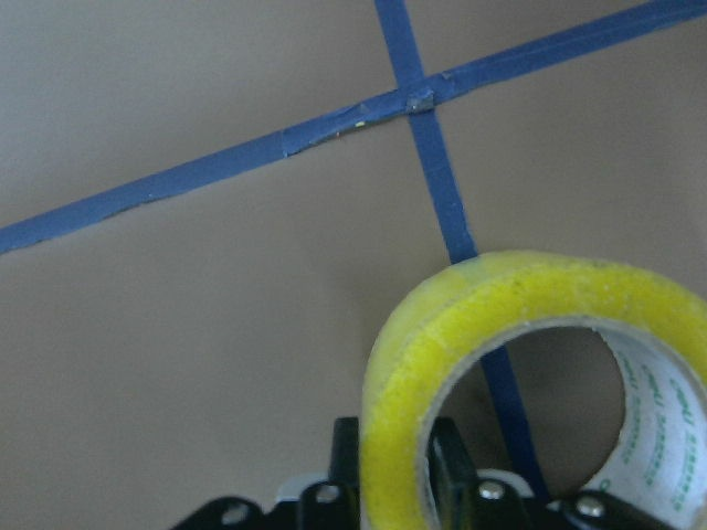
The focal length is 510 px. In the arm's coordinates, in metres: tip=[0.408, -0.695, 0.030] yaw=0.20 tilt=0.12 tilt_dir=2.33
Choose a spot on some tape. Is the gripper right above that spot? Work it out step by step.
Tape: at (492, 298)
Going straight down, the gripper lands at: (393, 449)
Error right in the picture ≈ 0.026 m
Error up in the picture ≈ 0.049 m
Picture right, in the arm's axes = (cos(yaw), sin(yaw)) = (cos(0.20), sin(0.20)) = (0.980, 0.199)
Picture up, in the arm's axes = (-sin(yaw), cos(yaw)) = (-0.199, 0.980)
Move = error right × picture right + error up × picture up = 0.026 × (0.980, 0.199) + 0.049 × (-0.199, 0.980) = (0.016, 0.053) m
Goal = tip + move = (0.408, -0.695) + (0.016, 0.053) = (0.424, -0.642) m
Distance to move = √(0.016² + 0.053²) = 0.055 m
Lined up (within 0.02 m)? 0.055 ≥ 0.02, so no
